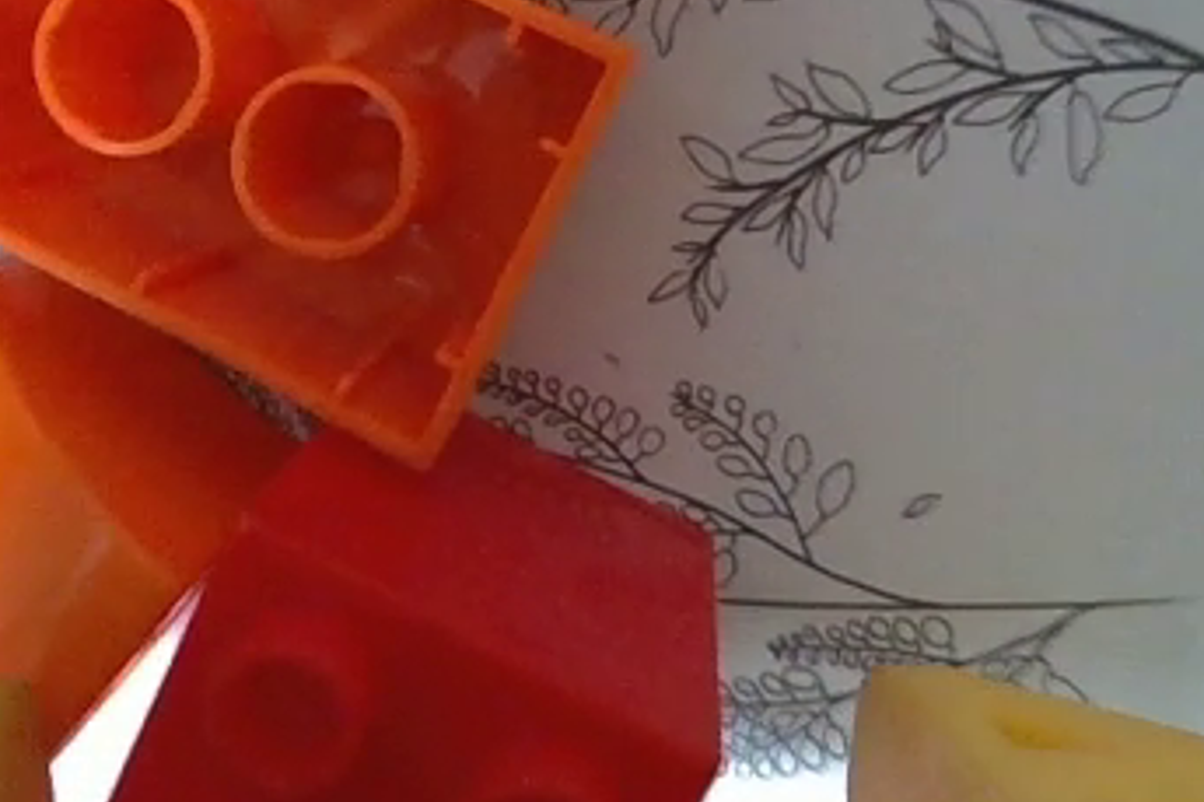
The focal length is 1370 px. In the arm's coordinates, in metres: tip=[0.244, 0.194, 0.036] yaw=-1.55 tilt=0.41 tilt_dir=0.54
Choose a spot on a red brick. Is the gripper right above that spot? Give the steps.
Red brick: pixel (407, 761)
Where the gripper would land: (451, 737)
Error right in the picture ≈ 0.000 m
Error up in the picture ≈ 0.004 m
Picture right, in the arm's axes = (cos(yaw), sin(yaw)) = (cos(-1.55), sin(-1.55)) = (0.021, -1.000)
Picture up, in the arm's axes = (-sin(yaw), cos(yaw)) = (1.000, 0.021)
Move = error right × picture right + error up × picture up = 0.000 × (0.021, -1.000) + 0.004 × (1.000, 0.021) = (0.004, 0.000) m
New position = tip + move = (0.244, 0.194) + (0.004, 0.000) = (0.248, 0.194) m
Distance to move = √(0.004² + 0.000²) = 0.004 m
Lined up (within 0.02 m)? 0.004 < 0.02, so yes
